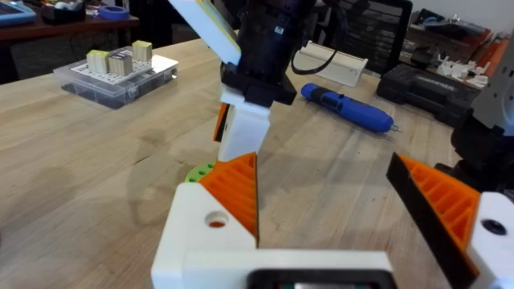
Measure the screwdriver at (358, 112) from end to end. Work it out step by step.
Actual size ≈ 22.9 cm
Edges: (303, 86), (400, 132)
Size in pixels = √((400 - 303)² + (132 - 86)²) = 107 px
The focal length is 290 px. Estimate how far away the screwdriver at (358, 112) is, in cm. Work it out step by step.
Distance from the camera = focal length × actual size / size in pixels = 290 × 22.9 / 107 = 62.1 cm
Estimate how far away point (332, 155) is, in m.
0.505
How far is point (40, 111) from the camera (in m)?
0.461
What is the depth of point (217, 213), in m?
0.113
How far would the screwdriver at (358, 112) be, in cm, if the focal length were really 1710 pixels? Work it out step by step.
Distance from the camera = focal length × actual size / size in pixels = 1710 × 22.9 / 107 = 366.0 cm
